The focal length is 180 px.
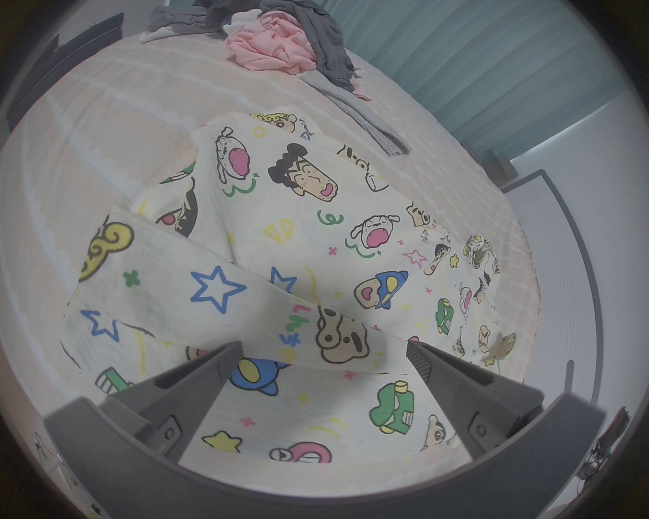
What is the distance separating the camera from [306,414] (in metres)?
0.086

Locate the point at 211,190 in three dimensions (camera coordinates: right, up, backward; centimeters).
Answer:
(-7.0, 4.3, -9.4)

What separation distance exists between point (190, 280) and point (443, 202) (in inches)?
15.32

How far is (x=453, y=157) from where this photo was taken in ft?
1.719

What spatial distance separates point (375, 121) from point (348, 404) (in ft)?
1.230

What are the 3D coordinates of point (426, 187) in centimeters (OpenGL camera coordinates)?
(18.1, 12.7, -27.0)

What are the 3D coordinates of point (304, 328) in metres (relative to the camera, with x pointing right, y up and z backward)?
(-0.011, -0.038, -0.094)

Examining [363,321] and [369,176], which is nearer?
[363,321]

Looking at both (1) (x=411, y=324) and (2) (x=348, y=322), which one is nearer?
(2) (x=348, y=322)

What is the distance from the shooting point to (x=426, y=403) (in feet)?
0.396

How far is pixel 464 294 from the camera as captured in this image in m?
0.222

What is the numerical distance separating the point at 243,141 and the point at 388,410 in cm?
25.1

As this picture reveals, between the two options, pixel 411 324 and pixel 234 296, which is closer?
pixel 234 296

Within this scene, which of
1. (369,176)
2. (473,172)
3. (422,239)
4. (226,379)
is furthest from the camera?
(473,172)

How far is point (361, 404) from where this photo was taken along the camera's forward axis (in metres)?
0.101

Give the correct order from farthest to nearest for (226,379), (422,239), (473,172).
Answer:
(473,172)
(422,239)
(226,379)

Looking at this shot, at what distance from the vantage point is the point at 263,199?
0.417ft

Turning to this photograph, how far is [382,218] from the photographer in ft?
0.549

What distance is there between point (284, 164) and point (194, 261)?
0.365ft

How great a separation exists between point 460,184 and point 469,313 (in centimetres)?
41.3

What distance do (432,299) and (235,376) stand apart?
0.657 ft

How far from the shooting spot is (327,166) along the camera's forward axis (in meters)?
0.152

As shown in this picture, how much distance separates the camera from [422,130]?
427mm
